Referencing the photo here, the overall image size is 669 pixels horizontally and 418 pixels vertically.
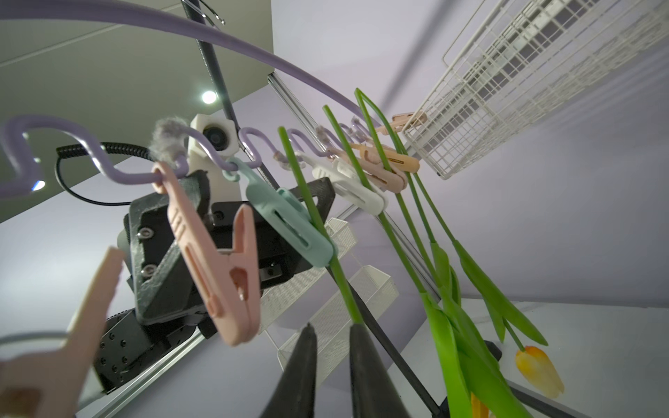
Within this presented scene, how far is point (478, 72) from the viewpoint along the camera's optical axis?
33.4 cm

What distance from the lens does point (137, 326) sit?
20.9 centimetres

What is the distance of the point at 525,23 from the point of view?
0.27 m

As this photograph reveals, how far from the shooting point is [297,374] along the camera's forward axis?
0.07 metres

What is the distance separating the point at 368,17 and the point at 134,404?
3.106ft

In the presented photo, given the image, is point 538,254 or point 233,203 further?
point 538,254

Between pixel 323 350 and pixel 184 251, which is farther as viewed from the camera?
pixel 323 350

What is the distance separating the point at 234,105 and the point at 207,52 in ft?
1.93

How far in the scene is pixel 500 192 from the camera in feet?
1.45

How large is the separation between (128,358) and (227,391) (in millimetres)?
501

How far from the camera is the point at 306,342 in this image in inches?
3.16

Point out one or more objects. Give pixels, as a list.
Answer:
- pink clothespin (217, 261)
- green clothespin (289, 224)
- clothes hanger (217, 36)

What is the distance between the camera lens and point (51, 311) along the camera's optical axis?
0.57 meters

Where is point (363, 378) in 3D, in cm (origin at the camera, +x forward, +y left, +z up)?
(6.6, -0.9, -4.6)

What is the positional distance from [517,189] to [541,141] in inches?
3.61

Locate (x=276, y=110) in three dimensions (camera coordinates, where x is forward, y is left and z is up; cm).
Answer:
(85.4, 19.6, 31.6)

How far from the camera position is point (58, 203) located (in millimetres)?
638

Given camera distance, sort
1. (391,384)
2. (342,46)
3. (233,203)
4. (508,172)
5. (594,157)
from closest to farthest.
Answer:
(391,384) < (233,203) < (594,157) < (508,172) < (342,46)
